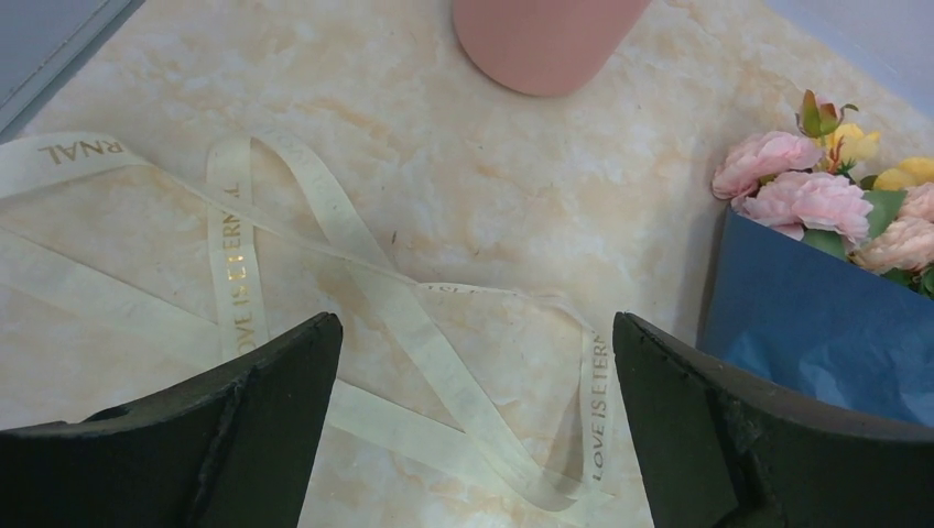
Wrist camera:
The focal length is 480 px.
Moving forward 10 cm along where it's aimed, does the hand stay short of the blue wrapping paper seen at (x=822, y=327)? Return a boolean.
false
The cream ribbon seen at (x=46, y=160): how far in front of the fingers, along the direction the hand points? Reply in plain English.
The approach-axis offset between the TCP and the cream ribbon seen at (x=46, y=160) is 13.0 cm.
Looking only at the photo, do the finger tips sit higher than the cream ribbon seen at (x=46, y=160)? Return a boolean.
False.
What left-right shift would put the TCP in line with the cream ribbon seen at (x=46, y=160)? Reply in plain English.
To line the gripper up with the cream ribbon seen at (x=46, y=160), it needs to move 23.8 cm left.
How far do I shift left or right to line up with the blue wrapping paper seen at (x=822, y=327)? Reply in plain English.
I need to move sideways to line up with the blue wrapping paper seen at (x=822, y=327), and the move is 18.8 cm right.
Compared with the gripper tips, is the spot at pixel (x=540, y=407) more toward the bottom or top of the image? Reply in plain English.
The spot at pixel (x=540, y=407) is nearer the bottom of the image than the gripper tips.
